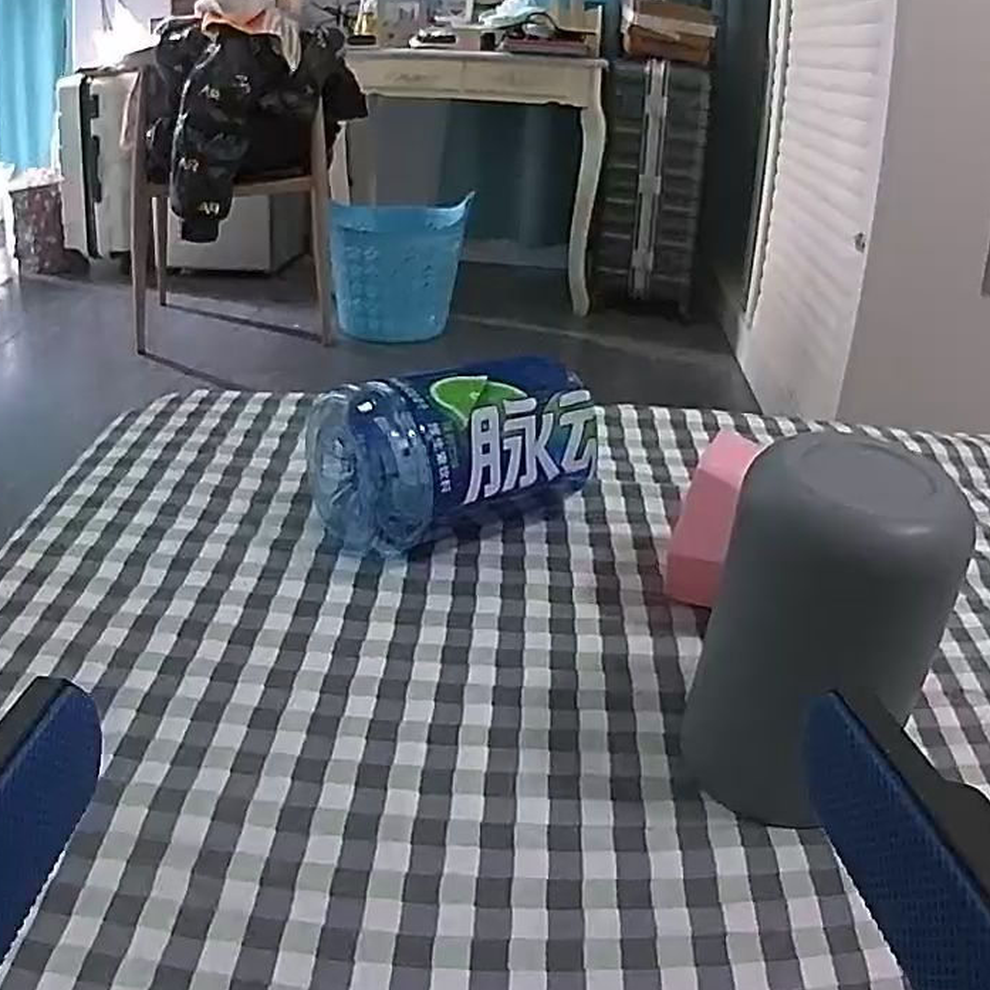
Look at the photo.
[request] Which of the two gets the smaller horizontal pixel coordinate, the blue bottle at [412, 460] or the pink block at [705, 519]?
[reply] the blue bottle
[request] To nest the blue bottle at [412, 460] onto the pink block at [705, 519], which horizontal direction must the blue bottle at [412, 460] move as the camera sees it: left or right?
[reply] right
